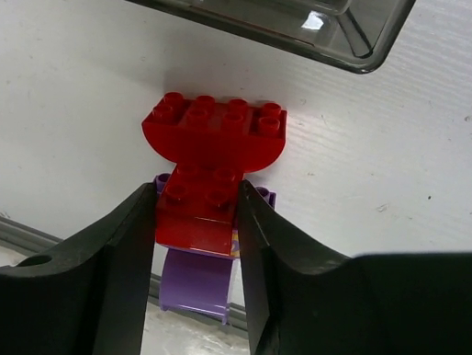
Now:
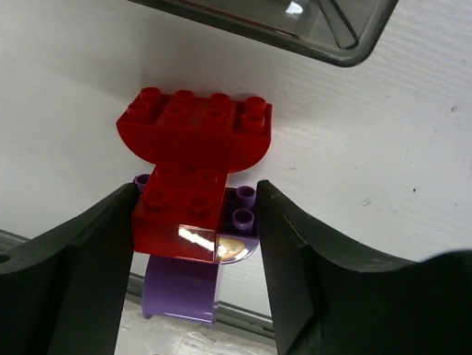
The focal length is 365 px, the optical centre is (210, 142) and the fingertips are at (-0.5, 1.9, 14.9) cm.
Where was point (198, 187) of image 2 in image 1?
[216, 184]
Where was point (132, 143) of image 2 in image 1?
[156, 143]
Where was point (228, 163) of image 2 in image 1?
[244, 163]
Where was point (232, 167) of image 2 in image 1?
[248, 168]
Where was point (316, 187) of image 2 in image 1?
[331, 192]
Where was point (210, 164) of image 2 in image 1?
[228, 163]
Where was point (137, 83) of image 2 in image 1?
[161, 87]
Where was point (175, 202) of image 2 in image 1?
[195, 196]
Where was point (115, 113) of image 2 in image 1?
[140, 115]
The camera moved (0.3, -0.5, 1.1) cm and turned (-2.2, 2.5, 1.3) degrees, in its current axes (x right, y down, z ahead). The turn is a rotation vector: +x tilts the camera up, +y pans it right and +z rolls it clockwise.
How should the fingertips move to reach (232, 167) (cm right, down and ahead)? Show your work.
Same point in image 1: (248, 168)
Lens distortion: small
Without the rotation = (248, 168) rotated by (2.2, -2.5, -1.3) degrees = (232, 153)
Shift in y = 153 - 167 = -14 px
Pixels from centre = 153 - 142 = 11 px
Depth = (focal length × move down - pixels from centre × move ahead) / shift = (365 × (-0.5) - 11 × 1.1) / (-14) = (-182.5 - 12.1) / (-14) = -194.6 / (-14) = 13.9 cm
Right of the camera = (x - centre x) × depth / focal length = (232 - 210) × 13.9 / 365 = 0.8 cm
Down from the camera = (y - centre y) × depth / focal length = (167 - 142) × 13.9 / 365 = 1.0 cm
From the fingertips = (right, down, depth) - fingertips = (0.8, 1.0, 13.9) - (-0.5, 1.9, 14.9) = (1.3, -0.9, -1.0) cm
Between the fingers? maybe
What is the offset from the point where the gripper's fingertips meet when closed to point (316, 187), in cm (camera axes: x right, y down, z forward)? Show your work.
Same point in image 1: (331, 192)
Lens distortion: small
Without the rotation = (331, 192) rotated by (2.2, -2.5, -1.3) degrees = (314, 175)
Shift in y = 175 - 187 = -12 px
Pixels from centre = 175 - 142 = 33 px
Depth = (focal length × move down - pixels from centre × move ahead) / shift = (365 × (-0.5) - 33 × 1.1) / (-12) = (-182.5 - 36.3) / (-12) = -218.8 / (-12) = 18.2 cm
Right of the camera = (x - centre x) × depth / focal length = (316 - 210) × 18.2 / 365 = 5.3 cm
Down from the camera = (y - centre y) × depth / focal length = (187 - 142) × 18.2 / 365 = 2.2 cm
From the fingertips = (right, down, depth) - fingertips = (5.3, 2.2, 18.2) - (-0.5, 1.9, 14.9) = (5.8, 0.3, 3.3) cm
Between the fingers? no
